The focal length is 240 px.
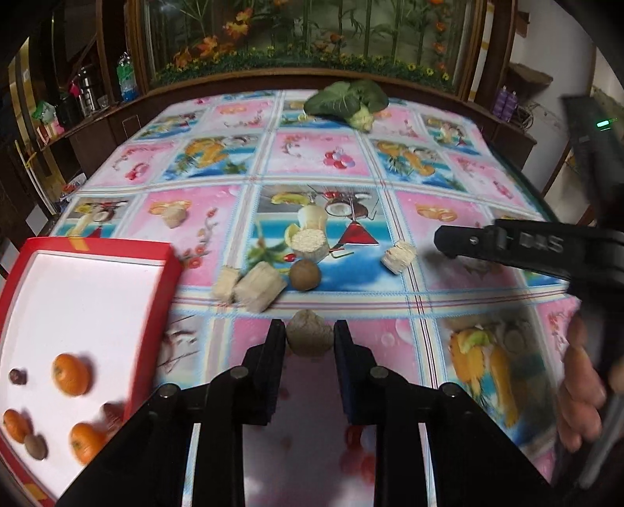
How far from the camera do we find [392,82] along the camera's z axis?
0.942 meters

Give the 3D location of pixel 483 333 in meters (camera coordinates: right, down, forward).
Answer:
(0.139, 0.063, 0.152)

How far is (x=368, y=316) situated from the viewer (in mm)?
161

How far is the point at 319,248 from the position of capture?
0.176 metres

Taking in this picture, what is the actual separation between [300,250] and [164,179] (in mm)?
218

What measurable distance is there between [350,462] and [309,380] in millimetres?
59

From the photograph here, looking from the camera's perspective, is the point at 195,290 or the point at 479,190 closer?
the point at 195,290

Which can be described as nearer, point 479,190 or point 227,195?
point 227,195

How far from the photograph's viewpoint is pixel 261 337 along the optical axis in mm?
147

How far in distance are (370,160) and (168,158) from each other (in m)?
0.289

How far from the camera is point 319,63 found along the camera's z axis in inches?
37.10

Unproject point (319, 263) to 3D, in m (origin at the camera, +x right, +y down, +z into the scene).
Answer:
(0.006, 0.008, 0.187)

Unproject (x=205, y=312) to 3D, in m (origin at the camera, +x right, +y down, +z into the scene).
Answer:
(-0.075, 0.041, 0.155)

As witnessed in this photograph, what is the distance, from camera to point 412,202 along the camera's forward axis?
24.4 centimetres

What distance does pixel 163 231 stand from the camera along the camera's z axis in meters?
0.202

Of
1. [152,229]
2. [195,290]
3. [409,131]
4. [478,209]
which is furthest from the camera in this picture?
[409,131]

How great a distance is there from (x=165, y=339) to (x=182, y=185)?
185 millimetres

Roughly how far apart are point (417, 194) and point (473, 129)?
39.9 cm

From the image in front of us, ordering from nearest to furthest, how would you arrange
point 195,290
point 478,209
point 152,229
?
1. point 195,290
2. point 152,229
3. point 478,209

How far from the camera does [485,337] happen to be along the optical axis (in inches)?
5.88

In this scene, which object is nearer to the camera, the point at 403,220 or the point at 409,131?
the point at 403,220

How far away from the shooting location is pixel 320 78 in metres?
0.948

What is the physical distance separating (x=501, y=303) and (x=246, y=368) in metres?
0.220
